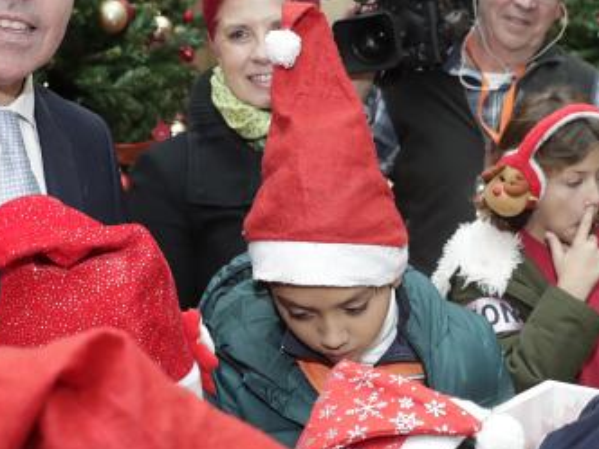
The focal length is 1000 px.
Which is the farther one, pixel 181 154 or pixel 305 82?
pixel 181 154

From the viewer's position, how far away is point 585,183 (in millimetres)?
2228

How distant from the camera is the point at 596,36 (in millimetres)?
4702

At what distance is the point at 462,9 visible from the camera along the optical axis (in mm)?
2776

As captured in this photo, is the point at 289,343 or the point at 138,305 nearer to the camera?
the point at 138,305

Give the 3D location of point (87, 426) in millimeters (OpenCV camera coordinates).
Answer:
(-165, 159, 794)

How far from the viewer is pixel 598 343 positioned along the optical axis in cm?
217

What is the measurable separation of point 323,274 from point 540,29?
148 centimetres

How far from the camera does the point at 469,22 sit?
280cm

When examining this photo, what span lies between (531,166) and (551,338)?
1.29 feet

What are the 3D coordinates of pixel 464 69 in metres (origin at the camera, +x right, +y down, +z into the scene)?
(0.48, -0.45, 2.92)

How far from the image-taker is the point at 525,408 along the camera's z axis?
1.47m

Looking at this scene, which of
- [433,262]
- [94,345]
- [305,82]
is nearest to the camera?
[94,345]

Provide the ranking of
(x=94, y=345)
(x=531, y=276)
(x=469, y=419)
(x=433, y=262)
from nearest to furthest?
(x=94, y=345)
(x=469, y=419)
(x=531, y=276)
(x=433, y=262)

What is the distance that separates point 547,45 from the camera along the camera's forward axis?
2908 mm

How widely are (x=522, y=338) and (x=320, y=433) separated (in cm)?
92

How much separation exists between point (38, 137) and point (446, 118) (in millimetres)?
1329

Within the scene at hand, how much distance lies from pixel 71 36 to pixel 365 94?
96cm

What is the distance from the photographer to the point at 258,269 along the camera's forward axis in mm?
1824

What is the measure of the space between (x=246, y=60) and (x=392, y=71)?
0.56m

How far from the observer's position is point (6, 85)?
1.83 metres

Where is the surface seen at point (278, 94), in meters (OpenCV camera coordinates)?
(-0.03, -0.22, 1.78)
